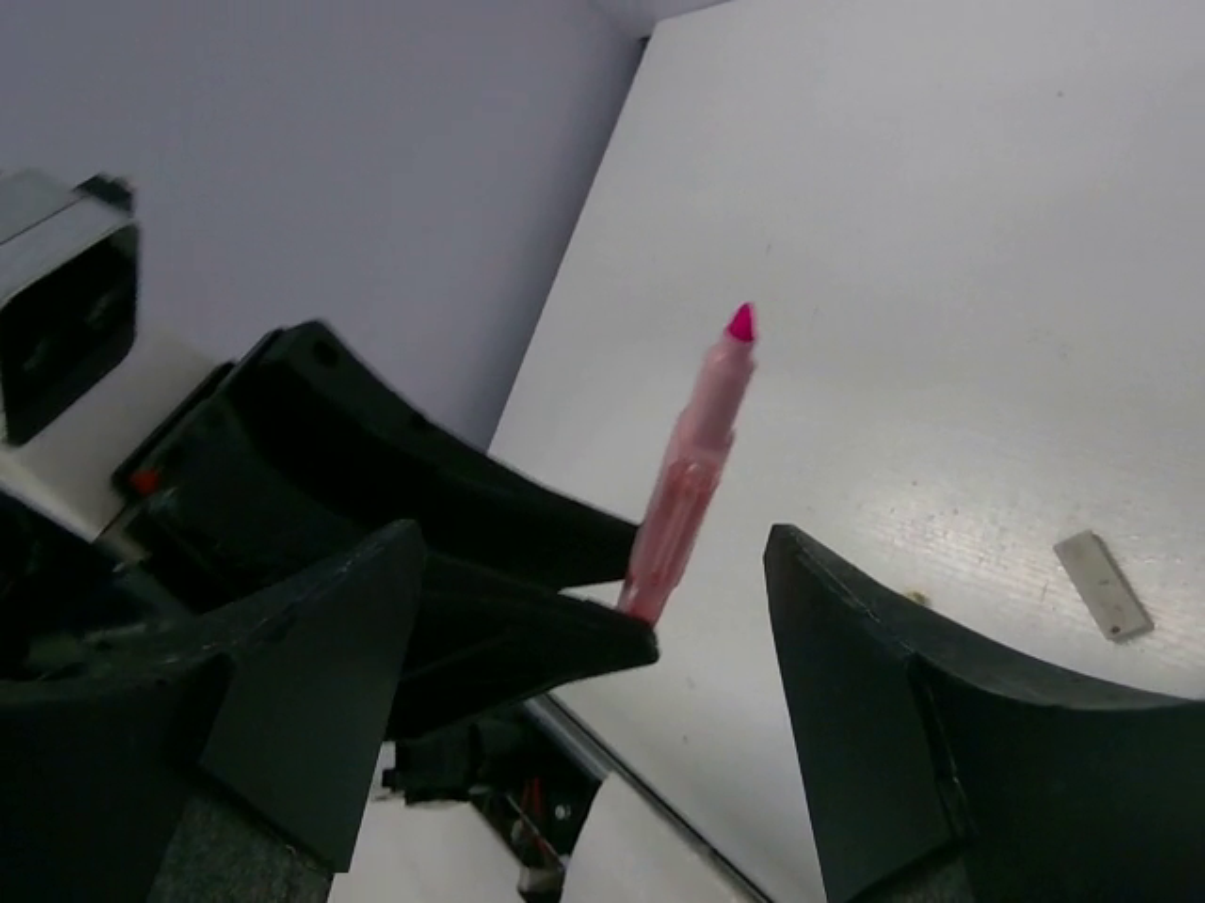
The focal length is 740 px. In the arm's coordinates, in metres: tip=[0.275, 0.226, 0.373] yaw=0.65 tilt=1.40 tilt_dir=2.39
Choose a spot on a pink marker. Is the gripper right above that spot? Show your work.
Pink marker: pixel (701, 443)
Going straight down, the gripper lands at: (679, 568)
Offset right in the picture ≈ 0.019 m
Offset up in the picture ≈ 0.021 m
Picture right, in the arm's axes = (cos(yaw), sin(yaw)) = (cos(0.65), sin(0.65)) = (0.796, 0.605)
Picture up, in the arm's axes = (-sin(yaw), cos(yaw)) = (-0.605, 0.796)
Move = offset right · picture right + offset up · picture up = 0.019 · (0.796, 0.605) + 0.021 · (-0.605, 0.796) = (0.002, 0.028) m
Target = tip + move = (0.275, 0.226) + (0.002, 0.028) = (0.277, 0.254) m
Distance to move = √(0.002² + 0.028²) = 0.028 m
Lined up (within 0.02 m)? 0.028 ≥ 0.02, so no
